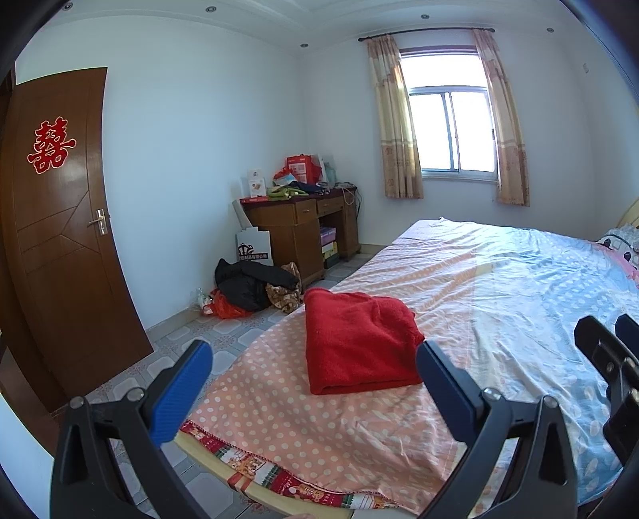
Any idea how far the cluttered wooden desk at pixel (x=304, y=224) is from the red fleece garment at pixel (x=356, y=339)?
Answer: ~5 feet
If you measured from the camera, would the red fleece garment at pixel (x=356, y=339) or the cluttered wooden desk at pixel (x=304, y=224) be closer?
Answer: the red fleece garment
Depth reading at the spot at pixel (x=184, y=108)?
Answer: ~5 feet
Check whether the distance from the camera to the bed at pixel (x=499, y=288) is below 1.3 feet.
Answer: no
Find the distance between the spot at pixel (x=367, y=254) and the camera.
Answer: ~9 feet
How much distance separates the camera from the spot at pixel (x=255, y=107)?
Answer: ~7 feet
